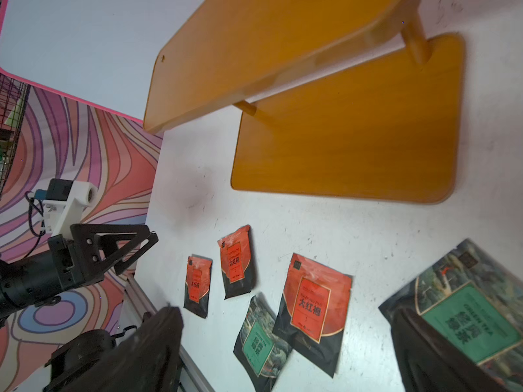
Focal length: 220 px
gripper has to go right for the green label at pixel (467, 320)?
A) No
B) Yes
B)

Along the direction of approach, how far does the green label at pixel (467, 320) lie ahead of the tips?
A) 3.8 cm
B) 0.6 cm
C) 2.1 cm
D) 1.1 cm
A)

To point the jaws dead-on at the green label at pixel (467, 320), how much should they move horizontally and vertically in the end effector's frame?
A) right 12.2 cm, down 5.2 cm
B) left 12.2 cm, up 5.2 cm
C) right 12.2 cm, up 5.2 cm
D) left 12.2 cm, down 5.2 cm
A)

